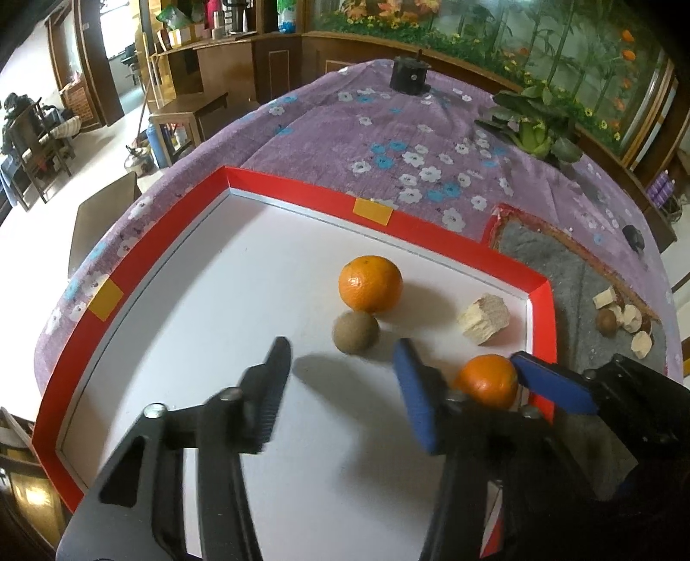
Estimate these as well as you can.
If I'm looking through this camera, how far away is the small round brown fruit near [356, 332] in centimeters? ~12.3 centimeters
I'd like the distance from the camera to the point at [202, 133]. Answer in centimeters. ~92.6 centimeters
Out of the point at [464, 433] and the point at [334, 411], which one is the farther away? the point at [334, 411]
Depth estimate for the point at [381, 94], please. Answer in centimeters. ~34.3 centimeters
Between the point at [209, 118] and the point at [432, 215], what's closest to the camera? the point at [432, 215]
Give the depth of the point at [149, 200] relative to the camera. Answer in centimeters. ~18.0 centimeters
